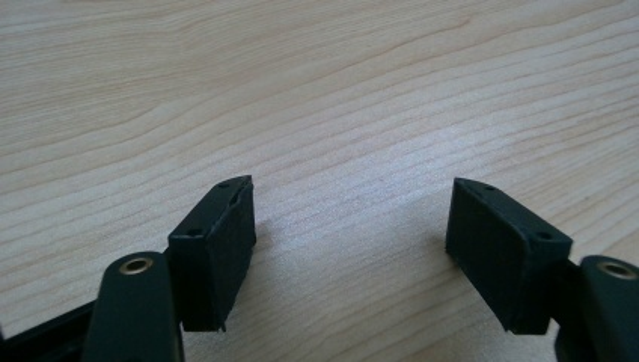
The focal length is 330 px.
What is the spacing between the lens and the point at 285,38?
158mm

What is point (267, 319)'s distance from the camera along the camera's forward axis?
94 mm

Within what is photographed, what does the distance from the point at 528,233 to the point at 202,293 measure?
0.216 feet

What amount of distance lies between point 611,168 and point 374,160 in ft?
0.29

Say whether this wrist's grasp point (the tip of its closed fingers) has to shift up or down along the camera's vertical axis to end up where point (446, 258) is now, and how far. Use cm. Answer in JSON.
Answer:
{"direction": "down", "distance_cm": 1.8}

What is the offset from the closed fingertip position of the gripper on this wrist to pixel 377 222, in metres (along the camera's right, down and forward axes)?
(0.009, 0.007, -0.003)

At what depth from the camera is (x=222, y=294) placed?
0.07 metres

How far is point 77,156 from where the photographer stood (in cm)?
12.2

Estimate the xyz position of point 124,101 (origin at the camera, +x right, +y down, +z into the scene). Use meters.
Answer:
(-0.081, -0.033, 0.136)

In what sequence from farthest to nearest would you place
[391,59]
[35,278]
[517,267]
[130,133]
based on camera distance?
1. [391,59]
2. [130,133]
3. [35,278]
4. [517,267]

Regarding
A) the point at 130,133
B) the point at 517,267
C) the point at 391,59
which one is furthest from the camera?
the point at 391,59

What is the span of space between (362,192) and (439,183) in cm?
2.8

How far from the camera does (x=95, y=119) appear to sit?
0.13 m

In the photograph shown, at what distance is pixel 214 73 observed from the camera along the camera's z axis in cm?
14.5

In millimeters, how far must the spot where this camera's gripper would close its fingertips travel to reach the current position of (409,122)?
44

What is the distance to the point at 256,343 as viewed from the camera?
0.297ft

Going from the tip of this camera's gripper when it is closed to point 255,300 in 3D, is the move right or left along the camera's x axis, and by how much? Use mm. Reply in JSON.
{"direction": "left", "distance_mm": 29}

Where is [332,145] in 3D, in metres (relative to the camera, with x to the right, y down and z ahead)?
(0.005, -0.013, 0.125)

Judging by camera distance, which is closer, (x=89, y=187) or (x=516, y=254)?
(x=516, y=254)

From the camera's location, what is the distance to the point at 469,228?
0.08 meters

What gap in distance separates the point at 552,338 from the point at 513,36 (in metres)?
0.14

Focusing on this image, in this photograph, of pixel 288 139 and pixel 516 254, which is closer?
pixel 516 254

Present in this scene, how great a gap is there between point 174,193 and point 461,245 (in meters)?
0.09

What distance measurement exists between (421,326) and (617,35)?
0.17 metres

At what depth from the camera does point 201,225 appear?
0.07 m

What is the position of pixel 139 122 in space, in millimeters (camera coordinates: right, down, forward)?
(-72, -23, 131)

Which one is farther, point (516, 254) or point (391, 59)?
point (391, 59)
